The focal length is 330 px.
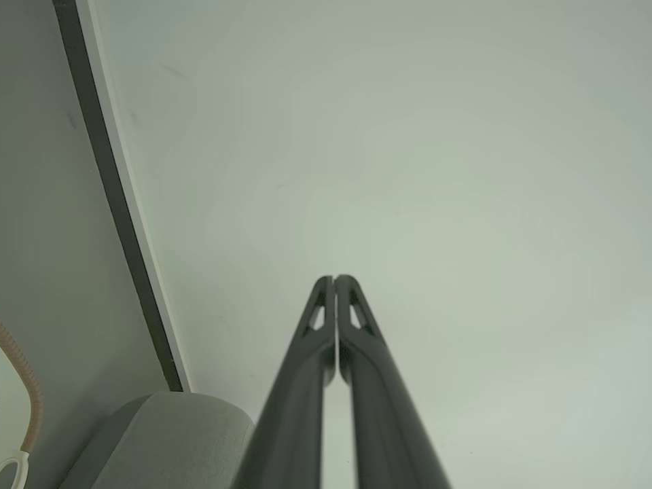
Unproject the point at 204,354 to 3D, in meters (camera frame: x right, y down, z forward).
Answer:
(-0.336, 0.305, 0.899)

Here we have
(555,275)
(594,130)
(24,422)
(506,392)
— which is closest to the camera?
(24,422)

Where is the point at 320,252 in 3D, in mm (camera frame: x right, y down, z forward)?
(-12, 18, 742)

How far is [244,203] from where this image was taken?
70.0 centimetres

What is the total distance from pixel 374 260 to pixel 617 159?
0.510 meters

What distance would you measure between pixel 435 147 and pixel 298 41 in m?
0.308

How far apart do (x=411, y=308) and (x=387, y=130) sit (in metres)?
0.416

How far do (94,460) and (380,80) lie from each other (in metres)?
0.855

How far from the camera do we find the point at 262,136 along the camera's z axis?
0.639 m

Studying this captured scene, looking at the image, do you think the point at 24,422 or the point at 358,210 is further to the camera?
the point at 358,210

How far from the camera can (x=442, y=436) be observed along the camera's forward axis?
1.000 metres

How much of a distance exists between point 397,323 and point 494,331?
9.73 inches

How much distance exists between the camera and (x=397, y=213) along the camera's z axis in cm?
69.5

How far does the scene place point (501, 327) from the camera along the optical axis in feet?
2.657

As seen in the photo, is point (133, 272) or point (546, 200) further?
point (133, 272)

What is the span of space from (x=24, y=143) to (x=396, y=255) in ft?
2.293

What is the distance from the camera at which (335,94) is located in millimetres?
602

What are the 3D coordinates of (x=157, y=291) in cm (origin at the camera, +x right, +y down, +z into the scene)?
(-40.7, 11.3, 79.6)

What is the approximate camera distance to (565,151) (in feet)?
2.039

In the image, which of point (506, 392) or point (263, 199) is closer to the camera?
point (263, 199)

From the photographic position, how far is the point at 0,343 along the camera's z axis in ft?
1.110

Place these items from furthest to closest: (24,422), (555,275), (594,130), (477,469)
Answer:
(477,469) > (555,275) > (594,130) > (24,422)

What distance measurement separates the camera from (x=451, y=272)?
0.748 m
